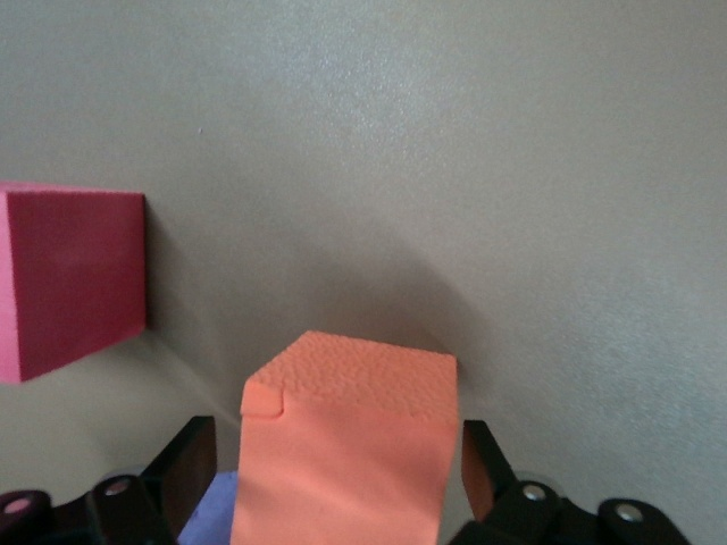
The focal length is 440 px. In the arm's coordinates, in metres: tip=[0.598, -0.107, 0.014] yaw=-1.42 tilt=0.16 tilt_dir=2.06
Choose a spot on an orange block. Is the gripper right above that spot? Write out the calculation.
Orange block: pixel (347, 454)
Going straight down, the gripper lands at: (339, 443)
Offset right in the image ≈ 0.011 m
Offset up in the image ≈ 0.021 m, after correcting for the viewing angle (in raw pixels, the point is below the landing spot)
Image right, in the arm's axes = (cos(yaw), sin(yaw)) = (cos(-1.42), sin(-1.42)) = (0.150, -0.989)
Image up, in the arm's axes = (-sin(yaw), cos(yaw)) = (0.989, 0.150)
Move = offset right × image right + offset up × image up = 0.011 × (0.150, -0.989) + 0.021 × (0.989, 0.150) = (0.022, -0.008) m
Target = tip + move = (0.598, -0.107) + (0.022, -0.008) = (0.620, -0.115) m
Length of the move = √(0.022² + (-0.008)²) = 0.023 m
Lined up (within 0.02 m)? 0.023 ≥ 0.02, so no
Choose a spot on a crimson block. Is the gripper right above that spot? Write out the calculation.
Crimson block: pixel (69, 278)
Going straight down, the gripper lands at: (339, 443)
Offset right in the image ≈ -0.087 m
Offset up in the image ≈ 0.065 m
Image right, in the arm's axes = (cos(yaw), sin(yaw)) = (cos(-1.42), sin(-1.42)) = (0.150, -0.989)
Image up, in the arm's axes = (-sin(yaw), cos(yaw)) = (0.989, 0.150)
Move = offset right × image right + offset up × image up = -0.087 × (0.150, -0.989) + 0.065 × (0.989, 0.150) = (0.051, 0.096) m
Target = tip + move = (0.598, -0.107) + (0.051, 0.096) = (0.649, -0.011) m
Length of the move = √(0.051² + 0.096²) = 0.109 m
Lined up (within 0.02 m)? 0.109 ≥ 0.02, so no
